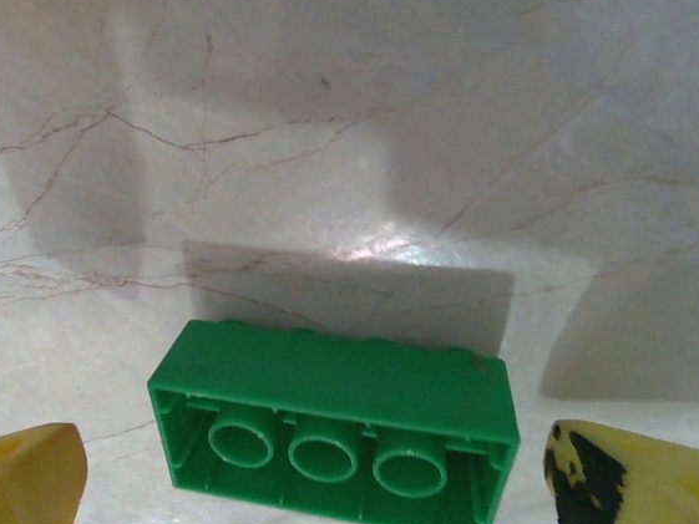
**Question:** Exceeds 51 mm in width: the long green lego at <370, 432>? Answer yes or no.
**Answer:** no

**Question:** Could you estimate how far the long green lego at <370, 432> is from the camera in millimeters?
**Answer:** 89 mm

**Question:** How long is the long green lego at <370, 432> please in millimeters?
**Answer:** 63 mm

